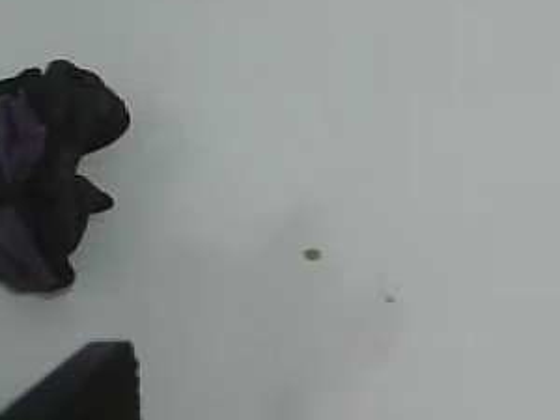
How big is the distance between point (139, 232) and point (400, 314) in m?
0.118

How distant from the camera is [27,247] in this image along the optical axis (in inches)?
16.00

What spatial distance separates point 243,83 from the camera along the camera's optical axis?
0.459 meters

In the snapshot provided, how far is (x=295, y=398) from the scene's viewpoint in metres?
0.361

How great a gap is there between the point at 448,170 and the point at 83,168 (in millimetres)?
163

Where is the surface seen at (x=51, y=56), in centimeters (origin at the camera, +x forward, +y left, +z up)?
(48.5, 11.2, 7.6)

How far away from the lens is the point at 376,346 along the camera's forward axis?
1.211ft

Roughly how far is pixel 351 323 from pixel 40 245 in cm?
13.3

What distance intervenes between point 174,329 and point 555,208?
16.4 centimetres

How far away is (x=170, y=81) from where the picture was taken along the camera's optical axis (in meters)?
0.463

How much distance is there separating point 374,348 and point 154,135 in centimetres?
15.0

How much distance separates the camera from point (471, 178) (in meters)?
0.409

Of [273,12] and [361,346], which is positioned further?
[273,12]

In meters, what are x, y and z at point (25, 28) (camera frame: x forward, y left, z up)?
(0.501, 0.128, 0.093)

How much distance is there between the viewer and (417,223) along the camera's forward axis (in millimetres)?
398

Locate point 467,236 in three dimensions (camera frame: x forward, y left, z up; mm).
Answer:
(392, -78, -11)

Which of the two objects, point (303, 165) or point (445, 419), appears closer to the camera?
point (445, 419)

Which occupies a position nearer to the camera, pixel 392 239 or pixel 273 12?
pixel 392 239

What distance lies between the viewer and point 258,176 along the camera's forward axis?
0.425m

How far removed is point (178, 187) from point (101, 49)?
10.0 centimetres

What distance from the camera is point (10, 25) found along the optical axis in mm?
503
